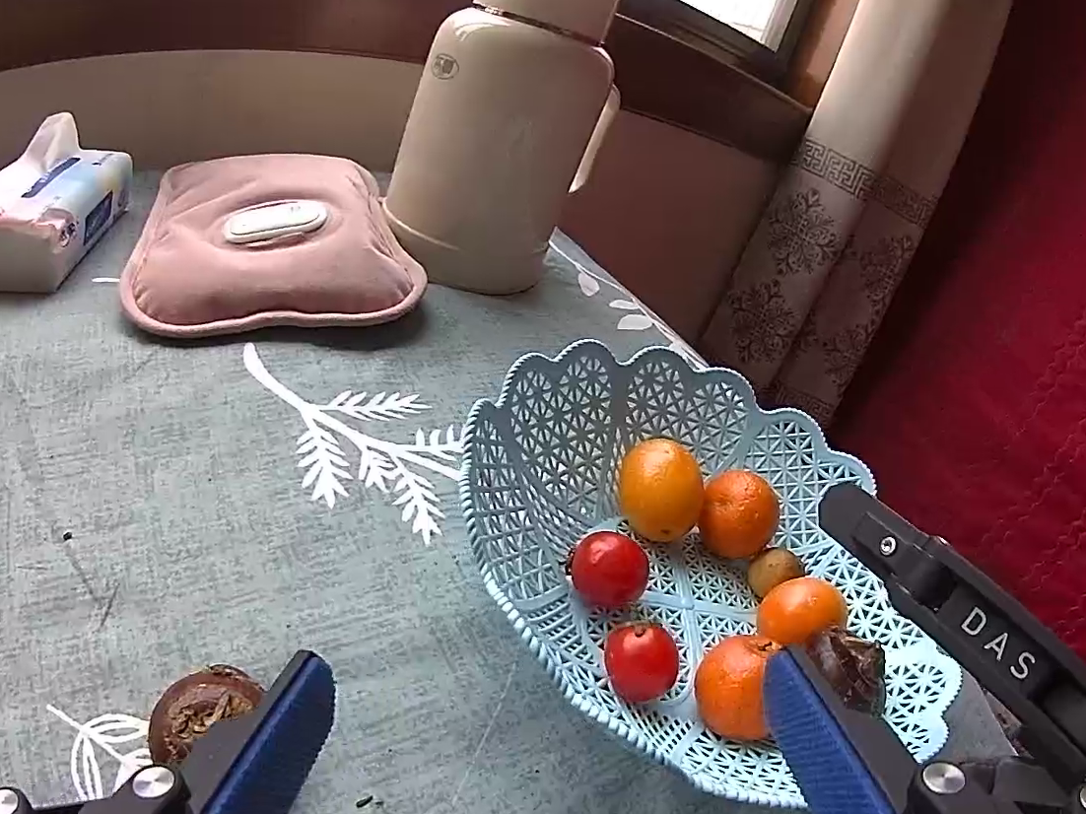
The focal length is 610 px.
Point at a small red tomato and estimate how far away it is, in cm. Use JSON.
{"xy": [639, 654], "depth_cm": 19.5}
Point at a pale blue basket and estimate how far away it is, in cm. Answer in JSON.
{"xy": [545, 445], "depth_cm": 25.3}
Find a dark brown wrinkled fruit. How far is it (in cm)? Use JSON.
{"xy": [211, 694], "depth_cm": 13.8}
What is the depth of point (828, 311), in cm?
87.4
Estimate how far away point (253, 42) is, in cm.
38.2
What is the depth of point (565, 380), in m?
0.257
